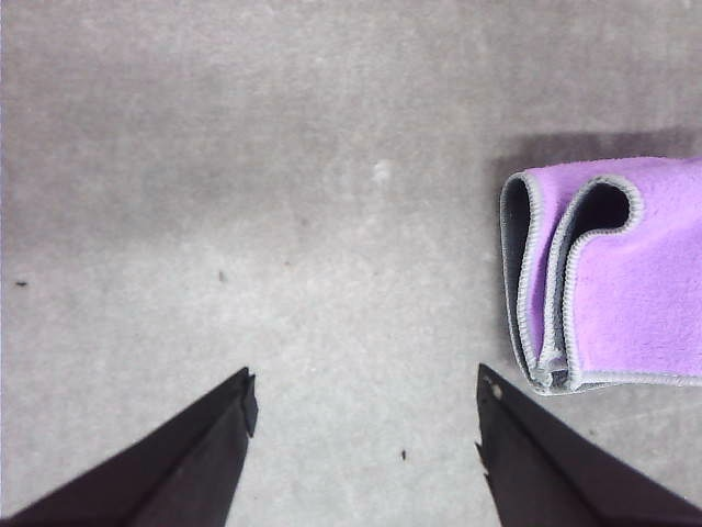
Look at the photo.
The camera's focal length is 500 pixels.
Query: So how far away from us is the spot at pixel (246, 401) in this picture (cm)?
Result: It's about 11.3cm away.
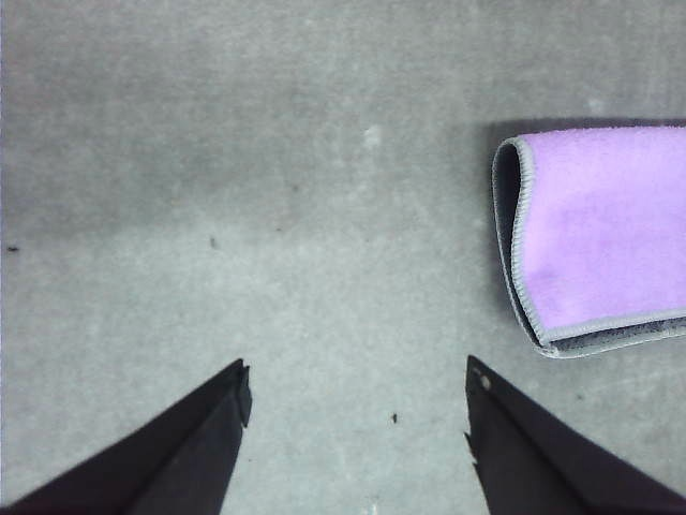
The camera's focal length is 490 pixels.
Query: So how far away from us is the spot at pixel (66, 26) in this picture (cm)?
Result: It's about 18.7cm away.
